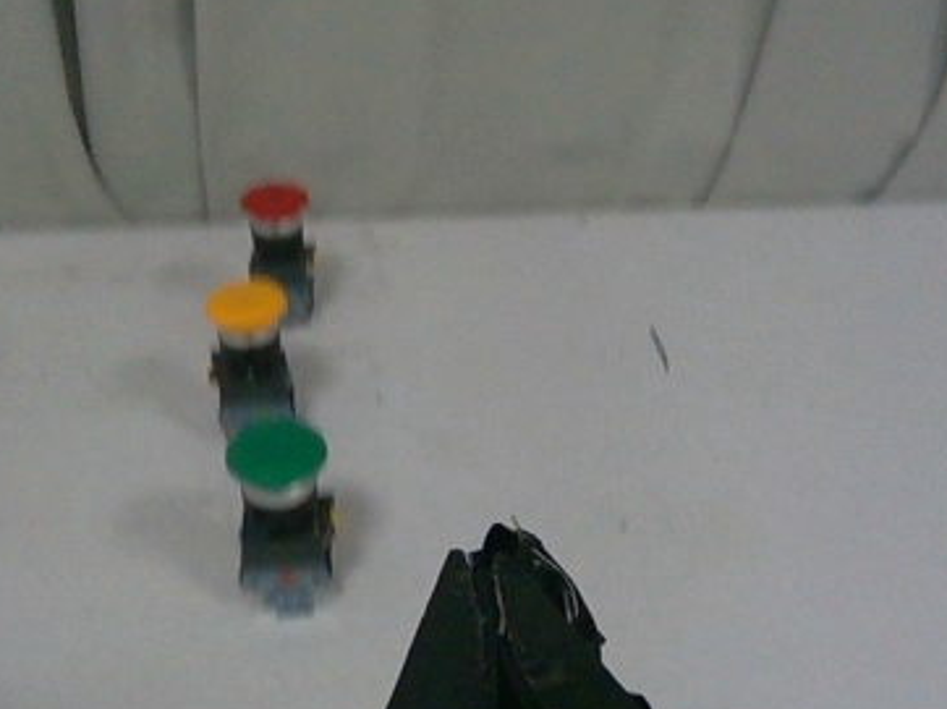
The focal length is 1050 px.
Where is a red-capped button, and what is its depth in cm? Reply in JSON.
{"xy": [281, 200], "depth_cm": 57.2}
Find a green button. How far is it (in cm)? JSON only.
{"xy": [275, 453], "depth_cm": 39.3}
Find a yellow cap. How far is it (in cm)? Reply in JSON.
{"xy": [252, 304], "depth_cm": 47.6}
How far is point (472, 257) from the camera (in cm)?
66.0
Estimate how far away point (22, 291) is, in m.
0.637
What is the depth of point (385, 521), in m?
0.464
